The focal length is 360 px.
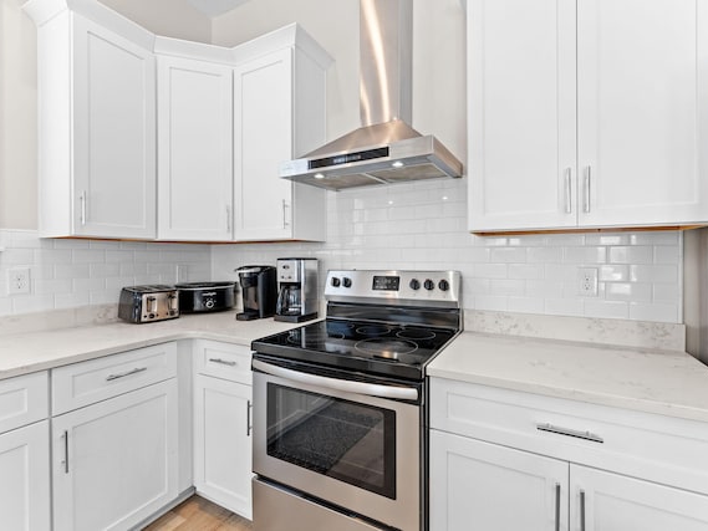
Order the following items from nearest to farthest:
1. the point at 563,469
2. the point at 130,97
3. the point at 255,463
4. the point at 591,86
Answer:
the point at 563,469 → the point at 591,86 → the point at 255,463 → the point at 130,97

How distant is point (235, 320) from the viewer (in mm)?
2164

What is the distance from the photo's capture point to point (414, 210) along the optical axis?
1.96 meters

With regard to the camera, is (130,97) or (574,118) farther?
(130,97)

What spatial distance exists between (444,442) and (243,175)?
177 cm

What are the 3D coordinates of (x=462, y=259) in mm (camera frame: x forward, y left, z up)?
(1832, -561, 32)

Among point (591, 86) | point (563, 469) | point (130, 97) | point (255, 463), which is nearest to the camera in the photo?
point (563, 469)

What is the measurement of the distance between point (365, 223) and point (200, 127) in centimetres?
113

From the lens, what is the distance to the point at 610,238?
150cm

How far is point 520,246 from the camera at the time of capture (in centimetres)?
169

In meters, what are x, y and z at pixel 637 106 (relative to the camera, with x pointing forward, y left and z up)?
(1.18, -0.96, 0.54)

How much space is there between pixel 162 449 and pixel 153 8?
8.55 ft

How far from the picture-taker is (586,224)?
1267mm

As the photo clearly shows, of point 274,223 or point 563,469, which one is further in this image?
point 274,223

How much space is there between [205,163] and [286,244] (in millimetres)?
678

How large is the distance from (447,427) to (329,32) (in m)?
2.29

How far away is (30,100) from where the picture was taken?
183 centimetres

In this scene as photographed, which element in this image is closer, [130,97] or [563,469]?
[563,469]

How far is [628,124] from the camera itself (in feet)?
3.91

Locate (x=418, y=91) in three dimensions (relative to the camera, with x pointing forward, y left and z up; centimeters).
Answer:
(195, -36, 95)

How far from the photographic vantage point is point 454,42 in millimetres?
1853

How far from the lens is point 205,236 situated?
2180mm

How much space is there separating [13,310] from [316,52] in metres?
2.07
